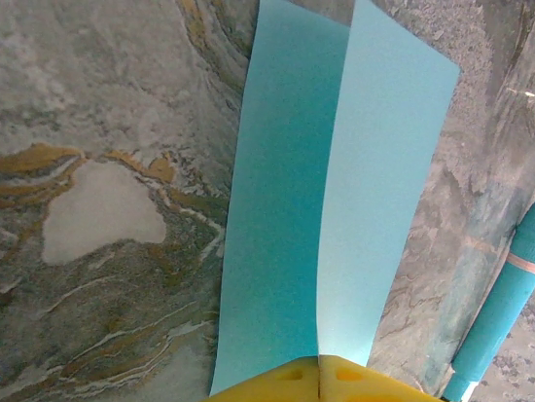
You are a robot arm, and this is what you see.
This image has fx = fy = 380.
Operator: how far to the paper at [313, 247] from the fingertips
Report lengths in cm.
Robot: Approximately 3.6 cm.
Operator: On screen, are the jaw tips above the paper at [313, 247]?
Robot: No.
